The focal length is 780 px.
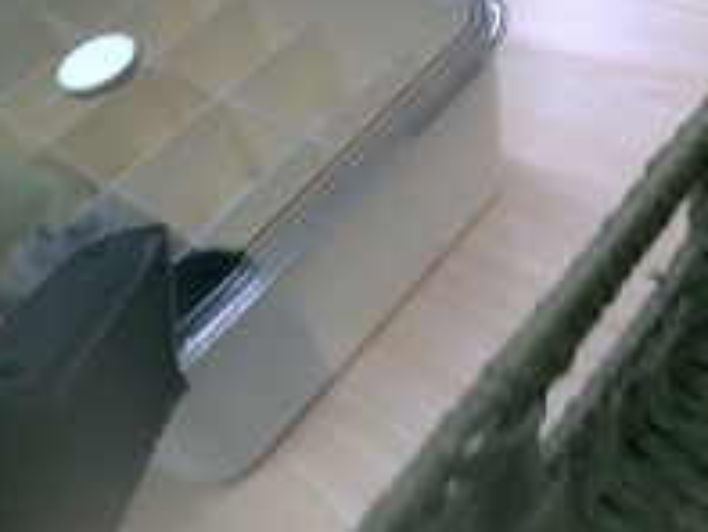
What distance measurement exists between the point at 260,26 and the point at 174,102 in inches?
2.45

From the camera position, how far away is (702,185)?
0.198m

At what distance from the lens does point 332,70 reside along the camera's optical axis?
37.7 cm

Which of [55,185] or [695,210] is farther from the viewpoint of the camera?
[55,185]

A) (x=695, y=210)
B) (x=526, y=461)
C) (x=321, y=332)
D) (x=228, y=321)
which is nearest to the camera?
(x=526, y=461)

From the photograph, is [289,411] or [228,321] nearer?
[228,321]

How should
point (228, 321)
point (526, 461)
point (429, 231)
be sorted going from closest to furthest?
point (526, 461), point (228, 321), point (429, 231)

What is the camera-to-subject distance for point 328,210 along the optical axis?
24.1 centimetres

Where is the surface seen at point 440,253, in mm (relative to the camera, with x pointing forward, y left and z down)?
(310, -35, -5)

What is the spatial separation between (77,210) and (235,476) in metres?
0.128

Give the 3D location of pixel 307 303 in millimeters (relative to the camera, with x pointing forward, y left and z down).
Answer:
(256, 15, 12)

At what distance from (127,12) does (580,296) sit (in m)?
0.342

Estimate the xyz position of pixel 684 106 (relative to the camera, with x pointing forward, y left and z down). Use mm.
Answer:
(335, -146, -71)

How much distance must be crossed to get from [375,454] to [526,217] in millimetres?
116

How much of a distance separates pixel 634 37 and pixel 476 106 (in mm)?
140

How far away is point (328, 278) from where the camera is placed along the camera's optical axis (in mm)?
258

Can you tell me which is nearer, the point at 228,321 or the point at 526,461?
the point at 526,461

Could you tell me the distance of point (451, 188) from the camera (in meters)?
0.294

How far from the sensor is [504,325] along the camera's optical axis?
0.950 feet

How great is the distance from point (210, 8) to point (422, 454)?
344 mm

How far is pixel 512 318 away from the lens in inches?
11.47

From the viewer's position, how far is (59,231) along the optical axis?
0.273 m

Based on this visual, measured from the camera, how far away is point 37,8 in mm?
431
